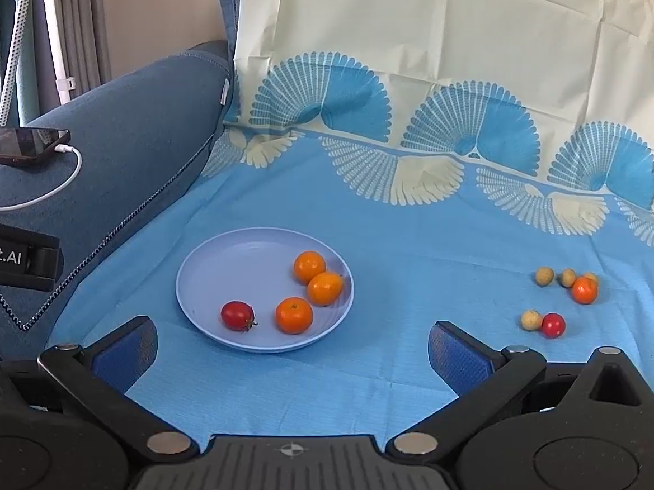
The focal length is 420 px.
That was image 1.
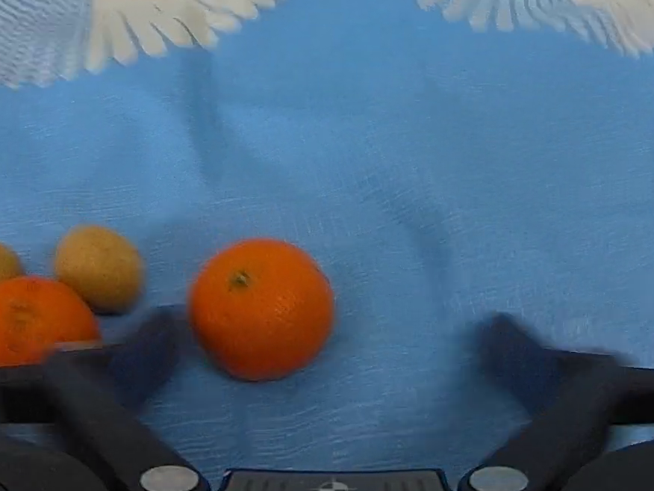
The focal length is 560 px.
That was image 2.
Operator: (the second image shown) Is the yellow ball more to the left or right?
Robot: left
